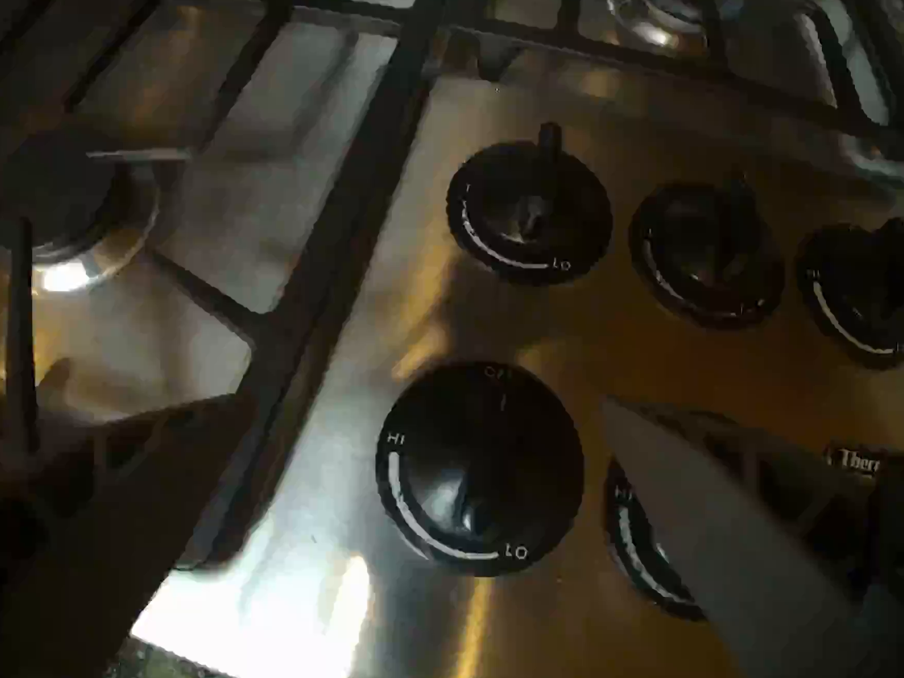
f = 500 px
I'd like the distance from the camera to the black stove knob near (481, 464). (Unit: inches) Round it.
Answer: 6
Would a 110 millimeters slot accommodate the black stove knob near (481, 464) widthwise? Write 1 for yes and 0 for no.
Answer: 1
